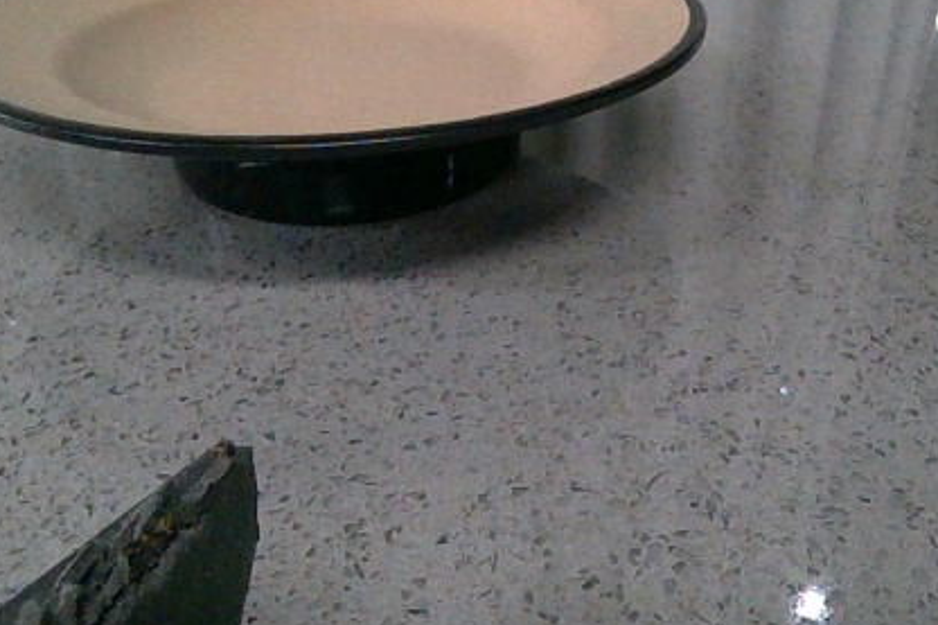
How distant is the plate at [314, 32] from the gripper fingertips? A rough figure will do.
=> 28 cm.
